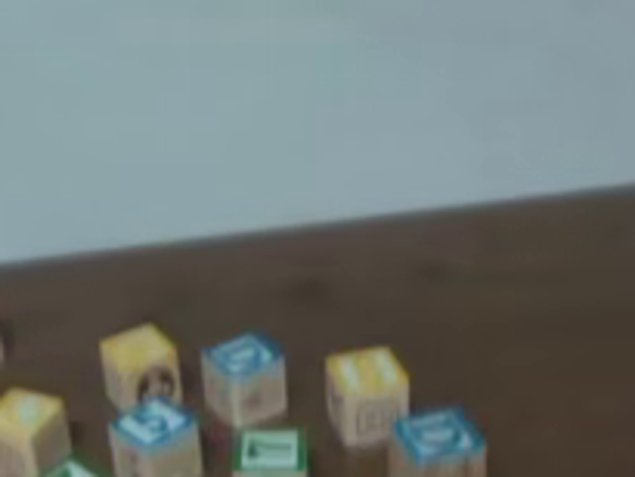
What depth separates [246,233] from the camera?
67.2 cm

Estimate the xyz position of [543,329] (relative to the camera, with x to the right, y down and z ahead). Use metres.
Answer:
(0.115, 0.049, 0.564)

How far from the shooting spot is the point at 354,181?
0.672 meters

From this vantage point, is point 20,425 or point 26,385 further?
point 26,385

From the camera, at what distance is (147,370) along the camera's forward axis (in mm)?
489

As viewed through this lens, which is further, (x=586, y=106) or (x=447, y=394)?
(x=586, y=106)

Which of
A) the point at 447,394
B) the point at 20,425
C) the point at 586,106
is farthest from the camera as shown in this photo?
the point at 586,106

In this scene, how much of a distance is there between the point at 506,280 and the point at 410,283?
53mm

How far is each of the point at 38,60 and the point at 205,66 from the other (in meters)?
0.102

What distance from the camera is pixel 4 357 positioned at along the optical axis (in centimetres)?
54.6

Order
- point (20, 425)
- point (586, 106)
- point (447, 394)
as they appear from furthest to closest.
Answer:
point (586, 106) > point (447, 394) > point (20, 425)

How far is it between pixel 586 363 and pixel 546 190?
0.633 feet

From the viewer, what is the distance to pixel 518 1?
641 mm

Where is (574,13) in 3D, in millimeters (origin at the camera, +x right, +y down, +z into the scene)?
(150, -135, 653)

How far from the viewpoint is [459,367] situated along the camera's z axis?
536 mm

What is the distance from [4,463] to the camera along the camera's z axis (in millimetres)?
449

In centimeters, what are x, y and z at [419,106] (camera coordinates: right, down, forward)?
(6.0, -8.2, 65.8)

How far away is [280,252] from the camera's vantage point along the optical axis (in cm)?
64.6

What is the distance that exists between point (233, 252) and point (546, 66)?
0.224 m

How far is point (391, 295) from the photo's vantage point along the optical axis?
59.6cm

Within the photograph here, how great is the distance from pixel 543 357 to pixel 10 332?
11.47 inches

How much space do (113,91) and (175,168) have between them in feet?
0.214
